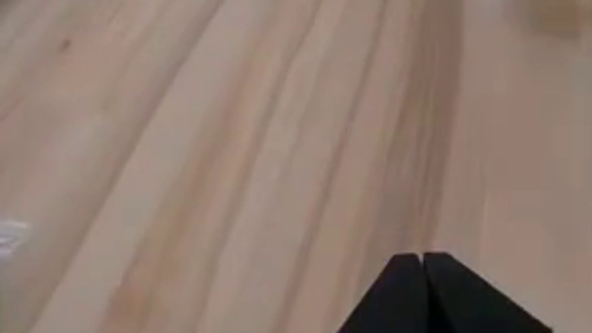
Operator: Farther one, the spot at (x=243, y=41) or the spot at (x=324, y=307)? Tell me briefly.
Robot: That's the spot at (x=243, y=41).
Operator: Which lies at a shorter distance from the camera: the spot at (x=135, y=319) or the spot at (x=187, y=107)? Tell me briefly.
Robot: The spot at (x=135, y=319) is nearer.
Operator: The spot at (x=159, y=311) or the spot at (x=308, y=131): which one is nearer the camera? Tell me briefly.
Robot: The nearer one is the spot at (x=159, y=311).
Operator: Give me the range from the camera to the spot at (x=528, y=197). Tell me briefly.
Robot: The spot at (x=528, y=197) sits about 11.3 in away.
